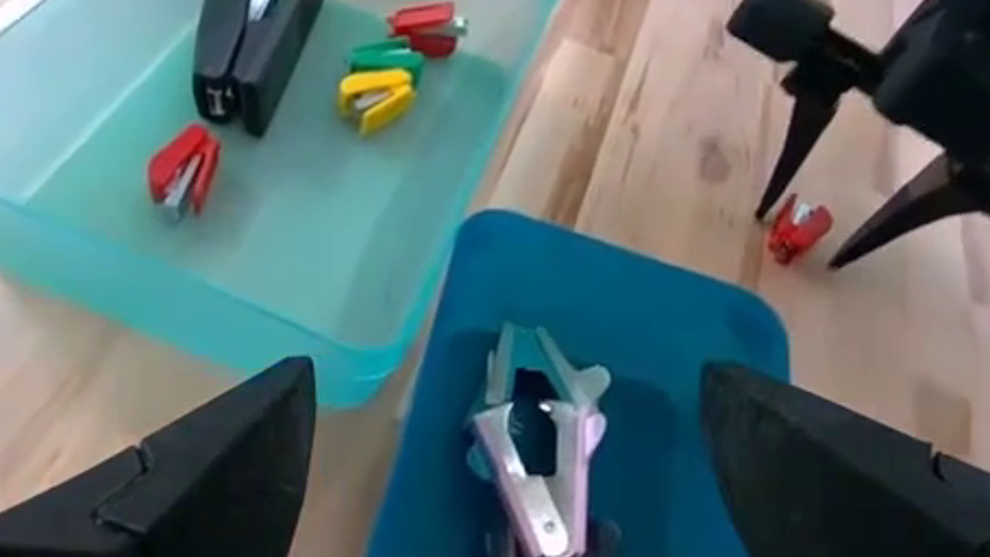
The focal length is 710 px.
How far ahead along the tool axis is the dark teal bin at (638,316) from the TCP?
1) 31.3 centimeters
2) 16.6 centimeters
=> 2) 16.6 centimeters
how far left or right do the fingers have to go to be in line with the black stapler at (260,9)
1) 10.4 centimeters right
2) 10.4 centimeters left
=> 2) 10.4 centimeters left
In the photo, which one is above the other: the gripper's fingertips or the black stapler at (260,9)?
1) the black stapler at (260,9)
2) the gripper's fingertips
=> 1) the black stapler at (260,9)
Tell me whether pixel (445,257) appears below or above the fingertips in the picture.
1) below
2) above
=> 2) above
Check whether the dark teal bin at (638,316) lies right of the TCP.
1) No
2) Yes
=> 2) Yes
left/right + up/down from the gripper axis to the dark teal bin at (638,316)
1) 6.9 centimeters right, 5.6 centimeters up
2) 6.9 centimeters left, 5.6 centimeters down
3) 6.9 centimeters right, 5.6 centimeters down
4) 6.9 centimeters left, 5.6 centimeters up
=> 3) 6.9 centimeters right, 5.6 centimeters down
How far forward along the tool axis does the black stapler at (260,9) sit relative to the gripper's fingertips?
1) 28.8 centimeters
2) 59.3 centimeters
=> 1) 28.8 centimeters
